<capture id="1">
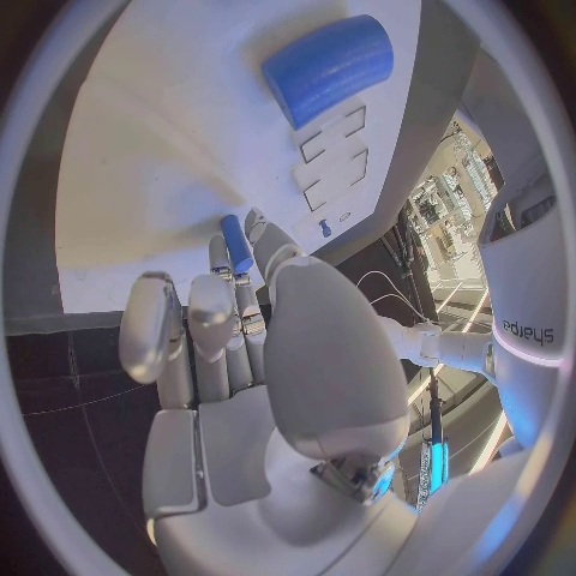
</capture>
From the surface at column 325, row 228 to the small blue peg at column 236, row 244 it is 14 cm.
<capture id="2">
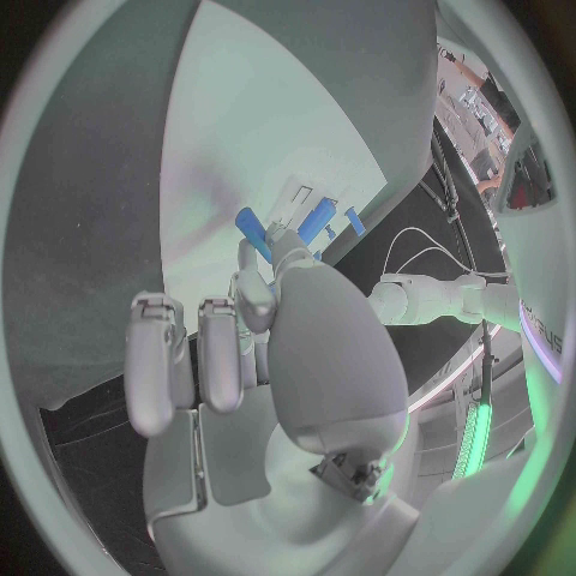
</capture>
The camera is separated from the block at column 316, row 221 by 17 cm.
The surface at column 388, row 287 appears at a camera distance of 34 cm.
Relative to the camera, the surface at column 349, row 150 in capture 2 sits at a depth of 14 cm.
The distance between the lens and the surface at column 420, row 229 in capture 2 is 52 cm.
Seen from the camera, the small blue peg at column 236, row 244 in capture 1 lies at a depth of 12 cm.
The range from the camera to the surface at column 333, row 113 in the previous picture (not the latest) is 8 cm.
